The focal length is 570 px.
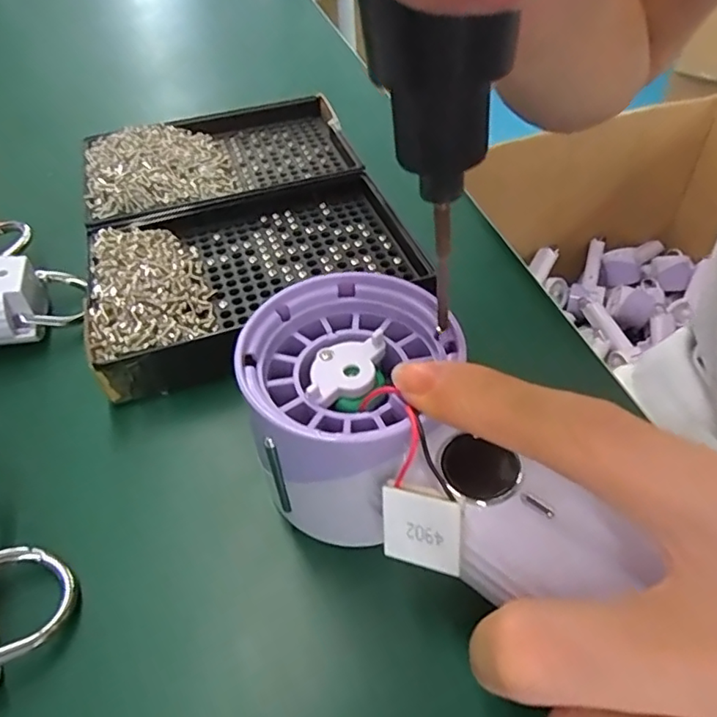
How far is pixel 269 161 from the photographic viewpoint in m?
0.312

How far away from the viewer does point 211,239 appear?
0.264m

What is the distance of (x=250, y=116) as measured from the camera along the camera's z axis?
33.6 cm

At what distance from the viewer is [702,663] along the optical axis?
0.094 meters

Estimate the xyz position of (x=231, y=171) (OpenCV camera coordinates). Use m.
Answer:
(-0.067, -0.099, 0.304)

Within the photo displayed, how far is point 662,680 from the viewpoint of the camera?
0.313 ft

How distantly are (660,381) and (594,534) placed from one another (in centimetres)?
22.9

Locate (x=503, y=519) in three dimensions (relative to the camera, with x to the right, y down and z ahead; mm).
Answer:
(35, 39, 140)

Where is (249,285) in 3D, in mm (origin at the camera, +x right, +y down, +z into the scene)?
(-46, -31, 243)

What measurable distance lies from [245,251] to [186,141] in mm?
101

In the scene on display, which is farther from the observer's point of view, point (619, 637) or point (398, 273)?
point (398, 273)

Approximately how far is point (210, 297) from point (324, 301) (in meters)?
0.078

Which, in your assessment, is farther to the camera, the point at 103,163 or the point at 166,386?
the point at 103,163

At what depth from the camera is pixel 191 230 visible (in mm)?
268

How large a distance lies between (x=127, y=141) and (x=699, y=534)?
30.4 centimetres

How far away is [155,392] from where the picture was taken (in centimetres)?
22.0

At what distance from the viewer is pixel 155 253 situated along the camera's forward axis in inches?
9.70

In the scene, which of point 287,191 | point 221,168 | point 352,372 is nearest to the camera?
point 352,372

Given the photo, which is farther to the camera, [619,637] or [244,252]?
[244,252]

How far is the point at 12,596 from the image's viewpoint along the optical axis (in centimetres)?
17.7

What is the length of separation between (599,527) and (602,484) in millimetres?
22

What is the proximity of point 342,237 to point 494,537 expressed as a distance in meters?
0.163

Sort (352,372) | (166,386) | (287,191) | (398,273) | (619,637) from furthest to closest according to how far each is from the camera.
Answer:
1. (287,191)
2. (398,273)
3. (166,386)
4. (352,372)
5. (619,637)
